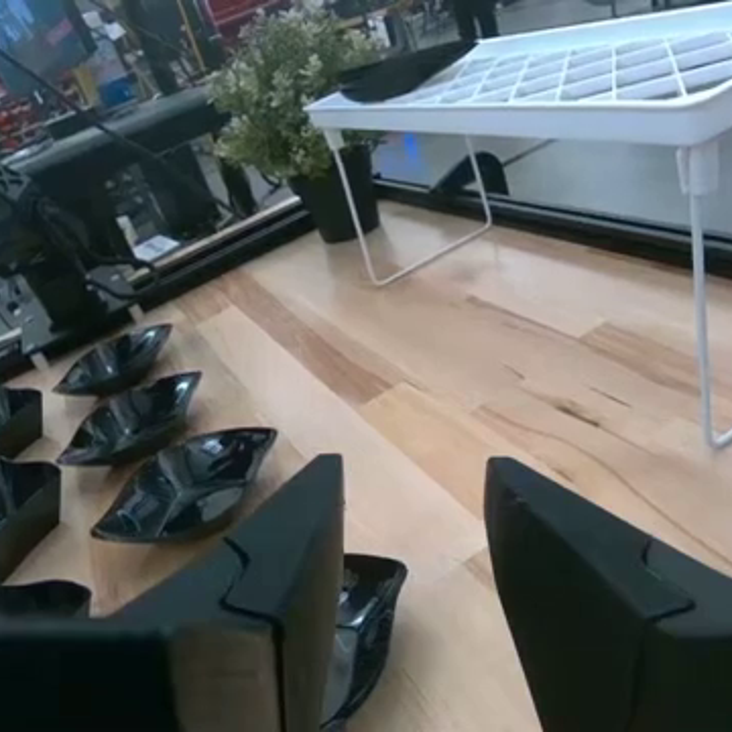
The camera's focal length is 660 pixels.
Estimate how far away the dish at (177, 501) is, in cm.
35.0
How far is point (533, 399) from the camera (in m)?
0.361
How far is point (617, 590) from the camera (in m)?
0.064
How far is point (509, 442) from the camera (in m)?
0.338
